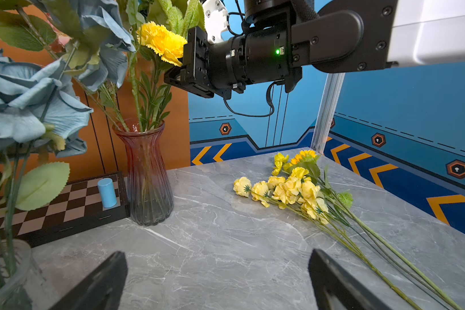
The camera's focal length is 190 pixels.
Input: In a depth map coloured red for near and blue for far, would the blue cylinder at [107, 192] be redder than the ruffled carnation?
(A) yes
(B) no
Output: (B)
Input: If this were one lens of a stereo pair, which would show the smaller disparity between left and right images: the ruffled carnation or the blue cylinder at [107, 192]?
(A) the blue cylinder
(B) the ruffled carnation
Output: (A)
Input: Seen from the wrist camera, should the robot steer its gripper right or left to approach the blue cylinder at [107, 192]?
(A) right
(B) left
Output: (B)
